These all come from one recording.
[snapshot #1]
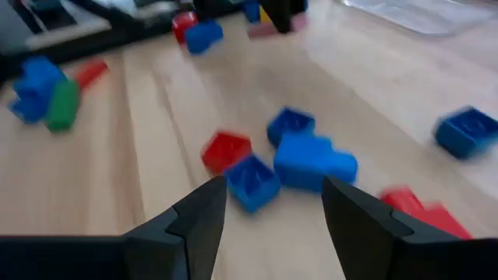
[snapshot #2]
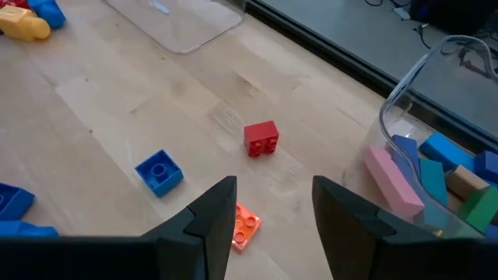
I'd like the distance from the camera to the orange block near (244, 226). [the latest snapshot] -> ~8.6 inches.
